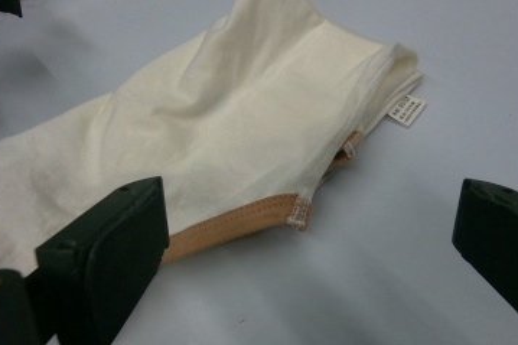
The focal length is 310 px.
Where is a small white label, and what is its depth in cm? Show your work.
Location: (407, 108)
Edge pixels: (397, 101), (416, 116)
Span in the image = √((416 − 397)² + (116 − 101)²) = 24 px
Physical span ≈ 1.3 cm
Distance = focal length × physical span / span in the image = 310 × 1.3 / 24 = 16.8 cm
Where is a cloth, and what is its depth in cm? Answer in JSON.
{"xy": [217, 120], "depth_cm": 18.4}
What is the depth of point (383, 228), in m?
0.140
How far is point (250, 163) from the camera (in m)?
0.166
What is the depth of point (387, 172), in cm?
15.2
